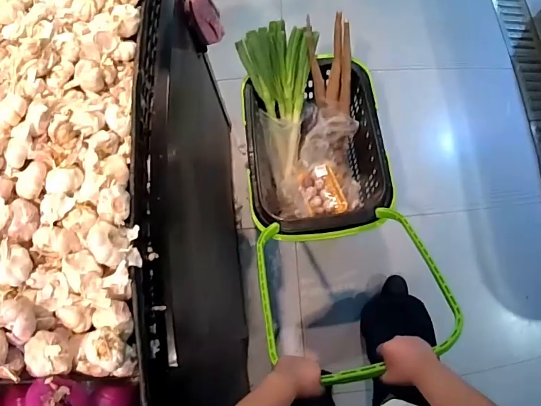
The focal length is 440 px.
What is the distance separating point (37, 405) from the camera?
44.4 centimetres

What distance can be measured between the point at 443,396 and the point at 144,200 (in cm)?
54.2

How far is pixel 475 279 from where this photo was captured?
1449 mm

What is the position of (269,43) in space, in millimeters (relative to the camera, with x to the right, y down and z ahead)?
(-9, -436, 1146)

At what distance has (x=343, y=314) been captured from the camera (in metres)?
1.40

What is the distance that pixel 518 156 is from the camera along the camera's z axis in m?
1.48

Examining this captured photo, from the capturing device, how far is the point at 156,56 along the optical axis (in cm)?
76.5

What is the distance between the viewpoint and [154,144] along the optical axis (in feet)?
2.37

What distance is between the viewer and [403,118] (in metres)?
1.61

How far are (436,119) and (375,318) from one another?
0.82 m

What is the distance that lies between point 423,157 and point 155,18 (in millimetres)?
1151

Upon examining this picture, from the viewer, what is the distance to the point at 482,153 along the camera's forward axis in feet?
4.99

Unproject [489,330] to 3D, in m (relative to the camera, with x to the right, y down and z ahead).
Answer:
(0.770, 0.473, 1.381)

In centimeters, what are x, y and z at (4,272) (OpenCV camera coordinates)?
(-35.8, 9.7, 50.2)

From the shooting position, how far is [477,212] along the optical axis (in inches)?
58.00
